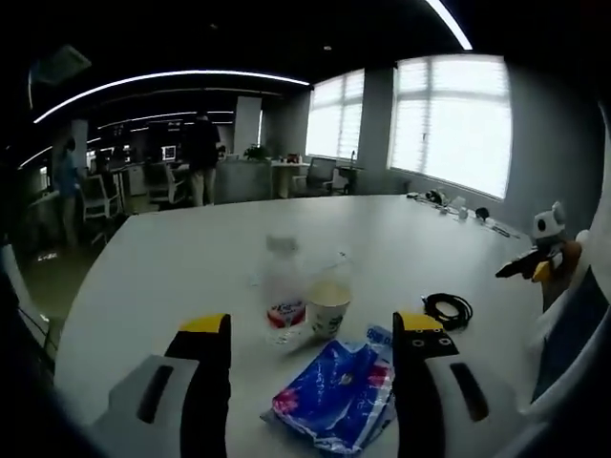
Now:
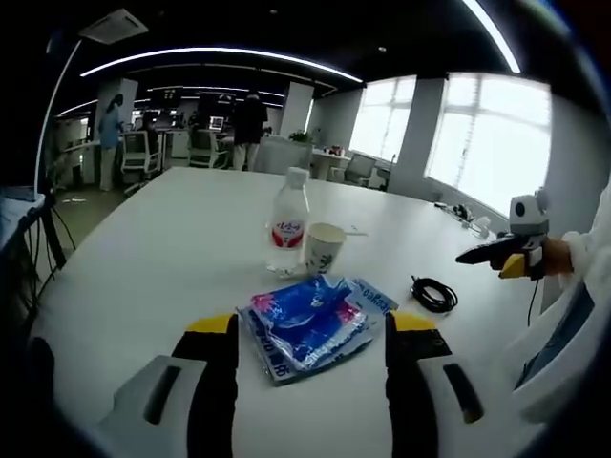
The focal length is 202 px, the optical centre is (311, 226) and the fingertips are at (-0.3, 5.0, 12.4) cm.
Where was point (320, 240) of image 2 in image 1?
[325, 306]
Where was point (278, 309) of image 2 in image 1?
[308, 404]
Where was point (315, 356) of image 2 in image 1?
[361, 438]
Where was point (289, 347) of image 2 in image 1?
[339, 441]
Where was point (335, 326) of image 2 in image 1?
[372, 399]
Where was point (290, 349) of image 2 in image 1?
[340, 442]
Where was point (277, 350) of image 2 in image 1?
[326, 450]
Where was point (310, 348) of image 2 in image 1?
[357, 433]
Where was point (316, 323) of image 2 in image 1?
[353, 405]
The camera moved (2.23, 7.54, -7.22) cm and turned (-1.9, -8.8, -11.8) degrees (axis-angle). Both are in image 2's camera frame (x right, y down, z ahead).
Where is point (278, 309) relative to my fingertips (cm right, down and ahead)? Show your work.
Match in image 1: (308, 404)
Lens distortion: too large to triangulate
Estimated depth ≈ 22.5 cm
Right of the camera ≈ -4.0 cm
Down from the camera ≈ 9.9 cm
Offset = (right, down, depth) - fingertips = (-4.0, 9.9, 22.5) - (-0.3, 5.0, 12.4) = (-3.7, 4.9, 10.1) cm
Would the fingertips close on that exact spot? no
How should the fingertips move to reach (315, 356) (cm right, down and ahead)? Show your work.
Match in image 1: (361, 438)
Lens distortion: too large to triangulate
Estimated depth ≈ 18.6 cm
Right of the camera ≈ 0.4 cm
Down from the camera ≈ 14.1 cm
Offset = (right, down, depth) - fingertips = (0.4, 14.1, 18.6) - (-0.3, 5.0, 12.4) = (0.7, 9.1, 6.2) cm
Would the fingertips close on that exact spot? no
